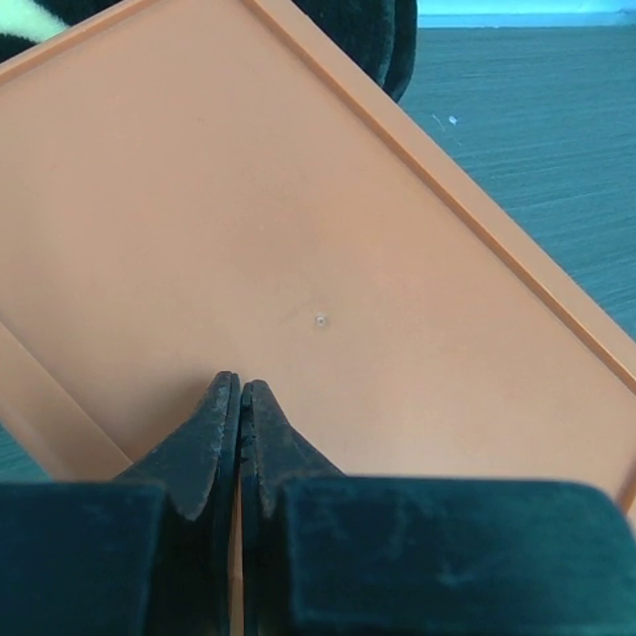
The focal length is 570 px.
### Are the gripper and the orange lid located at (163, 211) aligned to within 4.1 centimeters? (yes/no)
yes

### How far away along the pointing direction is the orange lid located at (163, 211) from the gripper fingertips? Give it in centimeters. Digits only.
4.8

